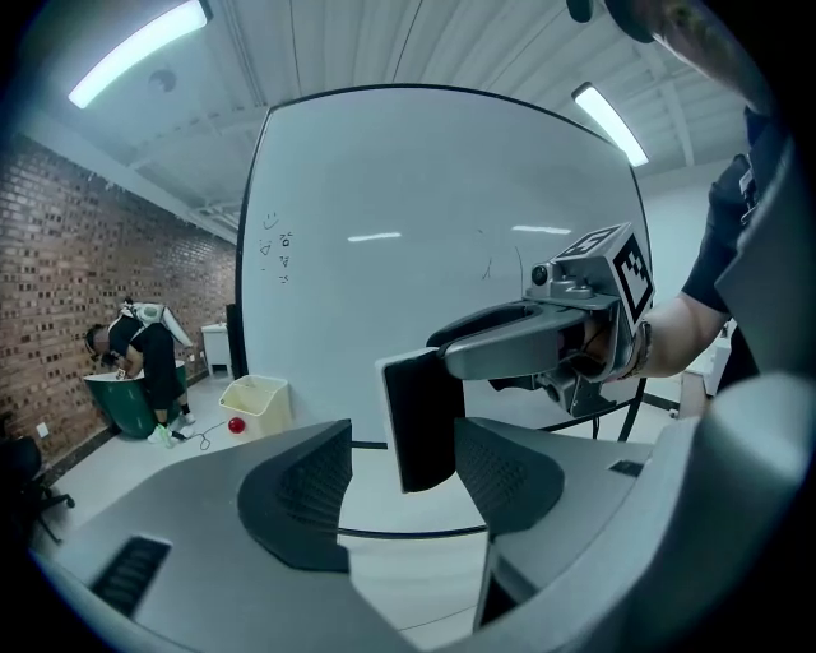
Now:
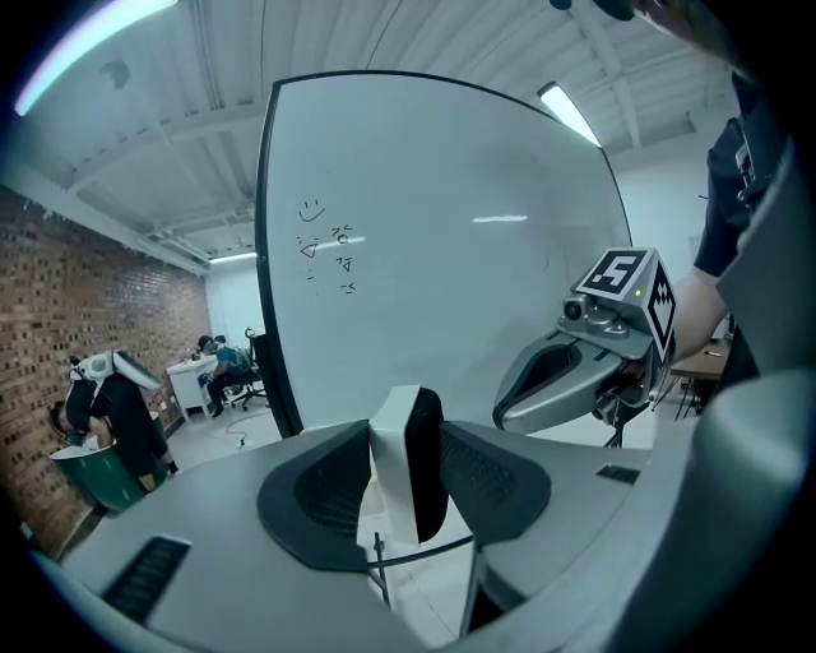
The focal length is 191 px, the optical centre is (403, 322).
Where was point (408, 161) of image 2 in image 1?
[345, 175]
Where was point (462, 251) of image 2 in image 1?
[375, 255]
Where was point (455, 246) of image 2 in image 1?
[370, 250]
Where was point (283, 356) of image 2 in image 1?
[243, 326]
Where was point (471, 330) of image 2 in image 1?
[374, 327]
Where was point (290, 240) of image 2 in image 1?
[255, 241]
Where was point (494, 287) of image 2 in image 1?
[405, 291]
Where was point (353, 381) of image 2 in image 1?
[280, 348]
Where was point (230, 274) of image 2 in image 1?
hidden
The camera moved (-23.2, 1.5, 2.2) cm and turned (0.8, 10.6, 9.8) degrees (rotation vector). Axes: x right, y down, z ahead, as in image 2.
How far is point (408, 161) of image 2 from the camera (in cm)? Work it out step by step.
In image 1: (345, 175)
Lens distortion: too large to triangulate
Estimated depth ≈ 27.5 cm
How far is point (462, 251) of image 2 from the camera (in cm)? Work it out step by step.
In image 1: (375, 255)
Lens distortion: small
Corrected for the turn = (375, 255) rotated by (-0.8, -10.6, -9.8) degrees = (326, 264)
Disparity in x = 326 - 462 = -136 px
Pixels from centre = 326 - 403 = -77 px
Depth = (focal length · move right - pixels from centre · move ahead) / disparity = (191 · (-23.2) - (-77) · 2.2) / (-136) = (-4431.2 - (-169.4)) / (-136) = -4261.8 / (-136) = 31.3 cm
